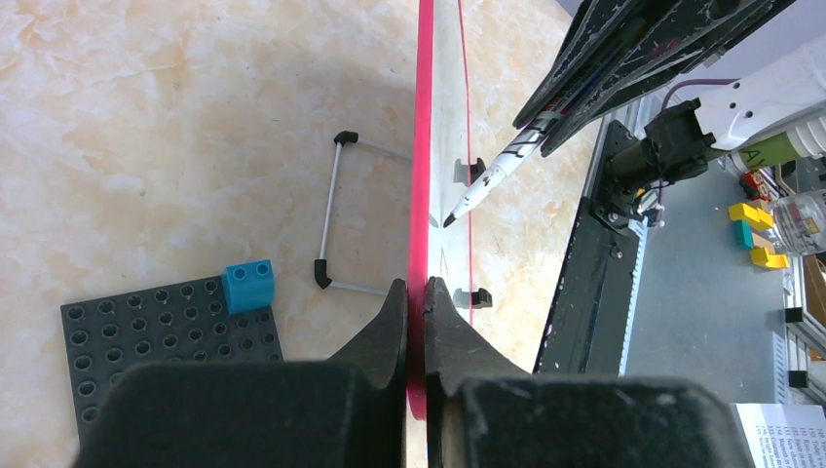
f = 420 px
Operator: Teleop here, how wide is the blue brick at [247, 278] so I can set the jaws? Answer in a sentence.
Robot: The true width of the blue brick at [247, 278] is 34 millimetres.
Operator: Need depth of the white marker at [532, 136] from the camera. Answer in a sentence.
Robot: The white marker at [532, 136] appears at a camera distance of 183 millimetres.
